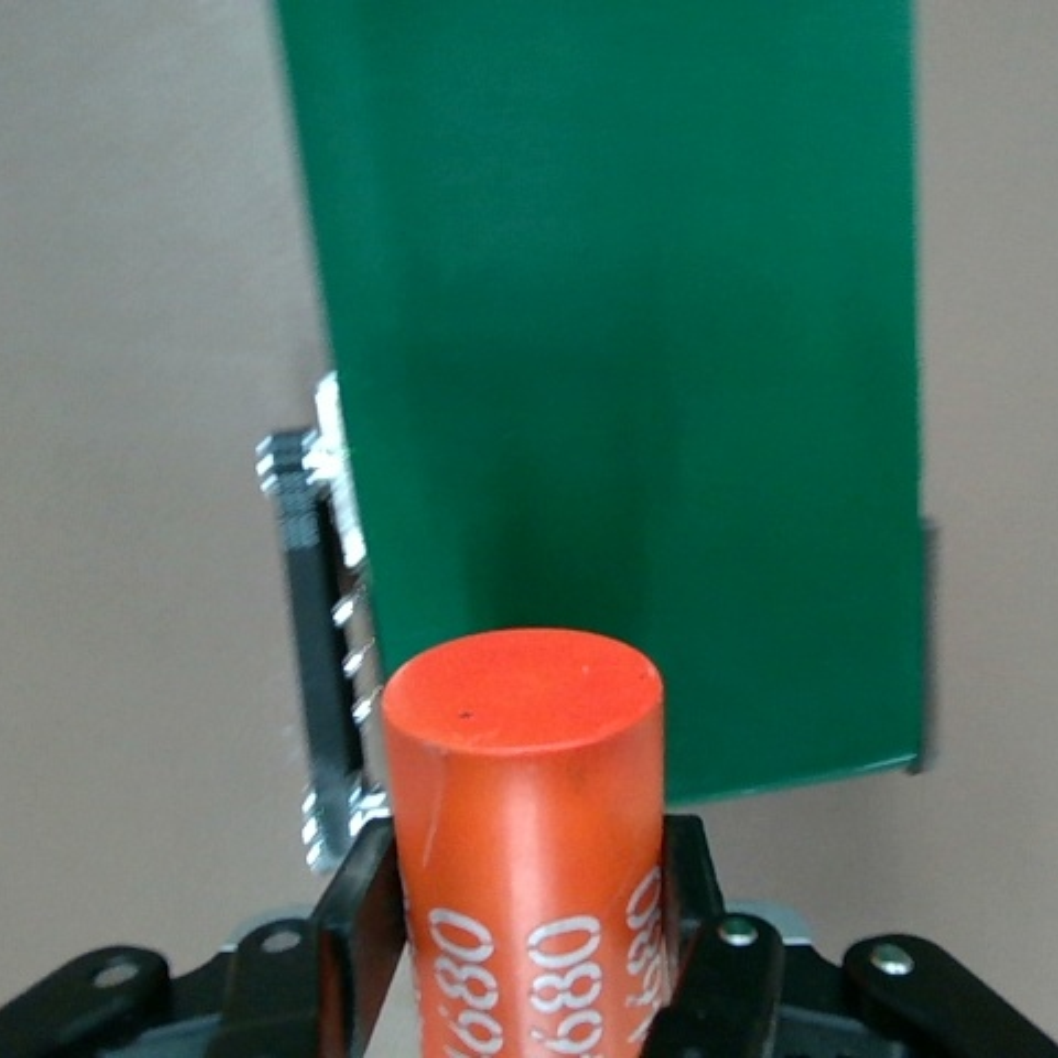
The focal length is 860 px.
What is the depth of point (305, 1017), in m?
0.092
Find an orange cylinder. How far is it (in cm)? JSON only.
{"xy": [527, 794], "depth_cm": 12.1}
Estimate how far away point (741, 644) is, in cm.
23.5
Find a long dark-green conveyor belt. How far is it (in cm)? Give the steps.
Position in the image: (605, 331)
Endpoints: (344, 405), (919, 393)
Span in the image = √((919 − 344)² + (405 − 393)²) = 575 px
Physical span ≈ 14.6 cm
Depth = focal length × physical span ÷ span in the image = 860 × 14.6 ÷ 575 = 21.8 cm
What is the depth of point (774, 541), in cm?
22.8
